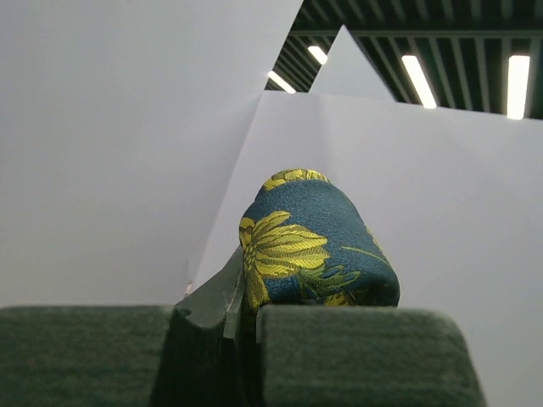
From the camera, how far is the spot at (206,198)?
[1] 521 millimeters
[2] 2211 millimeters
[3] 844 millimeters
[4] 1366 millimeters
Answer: [3] 844 millimeters
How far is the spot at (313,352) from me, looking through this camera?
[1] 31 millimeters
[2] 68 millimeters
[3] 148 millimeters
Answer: [1] 31 millimeters
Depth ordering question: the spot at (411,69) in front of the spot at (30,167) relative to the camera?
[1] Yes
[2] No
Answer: [2] No
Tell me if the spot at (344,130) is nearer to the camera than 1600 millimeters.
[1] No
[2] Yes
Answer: [2] Yes
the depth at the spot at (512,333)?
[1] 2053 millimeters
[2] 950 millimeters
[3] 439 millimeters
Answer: [3] 439 millimeters
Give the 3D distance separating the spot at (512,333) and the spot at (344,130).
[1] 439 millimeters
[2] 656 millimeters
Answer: [1] 439 millimeters
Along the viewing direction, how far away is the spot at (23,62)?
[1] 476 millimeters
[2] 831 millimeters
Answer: [1] 476 millimeters
